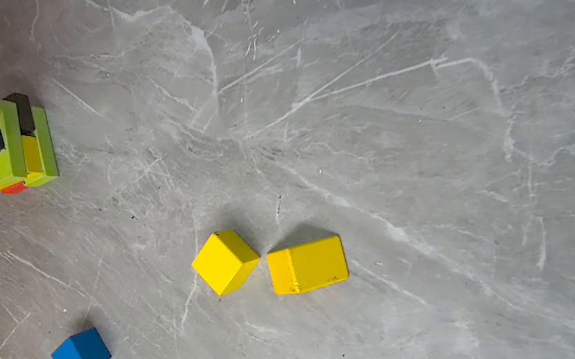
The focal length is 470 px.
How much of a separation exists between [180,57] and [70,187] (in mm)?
148

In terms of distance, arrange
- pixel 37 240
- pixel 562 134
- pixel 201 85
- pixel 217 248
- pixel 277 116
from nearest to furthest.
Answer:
pixel 562 134
pixel 217 248
pixel 277 116
pixel 201 85
pixel 37 240

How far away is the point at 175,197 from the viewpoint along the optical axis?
1.185 ft

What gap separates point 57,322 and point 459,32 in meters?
0.39

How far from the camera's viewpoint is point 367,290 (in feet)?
1.00

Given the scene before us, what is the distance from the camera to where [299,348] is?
319mm

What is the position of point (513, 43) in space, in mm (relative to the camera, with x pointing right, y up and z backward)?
(126, 70, -283)

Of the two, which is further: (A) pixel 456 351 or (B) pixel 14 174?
(B) pixel 14 174

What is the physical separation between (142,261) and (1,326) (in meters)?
0.19

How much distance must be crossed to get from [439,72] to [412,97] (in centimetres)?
2.0

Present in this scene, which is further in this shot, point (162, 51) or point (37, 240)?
point (37, 240)

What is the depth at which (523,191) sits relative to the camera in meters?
0.28

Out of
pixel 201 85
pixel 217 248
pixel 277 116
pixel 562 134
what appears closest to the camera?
pixel 562 134

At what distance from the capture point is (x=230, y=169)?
13.56 inches

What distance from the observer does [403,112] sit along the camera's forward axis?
0.30m

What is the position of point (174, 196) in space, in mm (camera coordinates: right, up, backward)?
(-90, -14, -361)

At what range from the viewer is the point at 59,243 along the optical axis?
40.5 cm

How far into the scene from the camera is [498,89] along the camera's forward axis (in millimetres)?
284

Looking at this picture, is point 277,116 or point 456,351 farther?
point 277,116

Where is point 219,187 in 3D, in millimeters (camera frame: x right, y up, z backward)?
(-52, -7, -347)

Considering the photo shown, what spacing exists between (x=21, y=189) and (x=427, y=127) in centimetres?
35.5

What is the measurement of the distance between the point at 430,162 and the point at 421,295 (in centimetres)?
7.7

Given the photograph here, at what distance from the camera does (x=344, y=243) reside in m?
0.31
